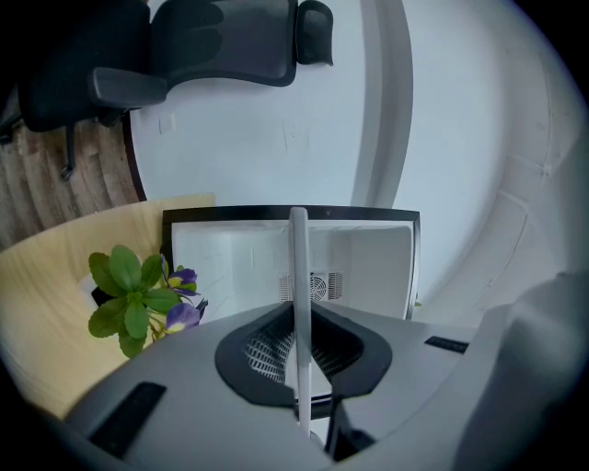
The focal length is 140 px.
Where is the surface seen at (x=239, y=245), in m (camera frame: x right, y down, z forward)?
(-0.159, 0.030, 0.378)

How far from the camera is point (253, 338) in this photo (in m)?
0.062

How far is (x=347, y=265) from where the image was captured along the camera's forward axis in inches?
16.34

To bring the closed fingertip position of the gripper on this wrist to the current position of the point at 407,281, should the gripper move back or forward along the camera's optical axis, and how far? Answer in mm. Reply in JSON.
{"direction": "forward", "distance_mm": 104}

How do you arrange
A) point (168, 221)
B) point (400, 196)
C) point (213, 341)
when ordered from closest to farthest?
1. point (213, 341)
2. point (168, 221)
3. point (400, 196)

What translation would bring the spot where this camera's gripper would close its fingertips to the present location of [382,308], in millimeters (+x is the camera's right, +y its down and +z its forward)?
(192, 118, 158)

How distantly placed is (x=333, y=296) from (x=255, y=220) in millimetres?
364

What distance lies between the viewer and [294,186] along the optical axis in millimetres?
636

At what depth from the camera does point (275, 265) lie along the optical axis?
1.286 feet

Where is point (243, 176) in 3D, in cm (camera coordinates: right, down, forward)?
(-23.9, -26.9, 58.5)

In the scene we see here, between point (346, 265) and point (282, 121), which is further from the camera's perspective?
point (282, 121)

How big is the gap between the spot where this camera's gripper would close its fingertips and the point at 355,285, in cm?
34.3

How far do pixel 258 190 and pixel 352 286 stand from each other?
1.852 ft

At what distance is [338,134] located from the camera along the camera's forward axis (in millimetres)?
521

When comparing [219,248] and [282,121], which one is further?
[282,121]

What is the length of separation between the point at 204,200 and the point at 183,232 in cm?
19.5

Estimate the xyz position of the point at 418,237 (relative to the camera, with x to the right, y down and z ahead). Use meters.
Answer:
(0.235, 0.006, 0.215)

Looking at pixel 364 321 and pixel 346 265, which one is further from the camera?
pixel 346 265

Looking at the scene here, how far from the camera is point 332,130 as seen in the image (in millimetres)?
509

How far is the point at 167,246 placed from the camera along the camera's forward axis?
162 mm

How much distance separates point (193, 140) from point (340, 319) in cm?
78.0

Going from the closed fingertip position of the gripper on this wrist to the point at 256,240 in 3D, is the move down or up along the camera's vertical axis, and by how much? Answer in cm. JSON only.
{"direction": "up", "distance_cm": 3.7}

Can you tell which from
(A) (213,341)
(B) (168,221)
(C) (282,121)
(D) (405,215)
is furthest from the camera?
(C) (282,121)

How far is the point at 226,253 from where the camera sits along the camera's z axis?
36.2 centimetres

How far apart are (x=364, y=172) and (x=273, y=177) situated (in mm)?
452

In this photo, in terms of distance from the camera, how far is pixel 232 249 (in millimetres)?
373

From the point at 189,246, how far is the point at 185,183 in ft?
1.916
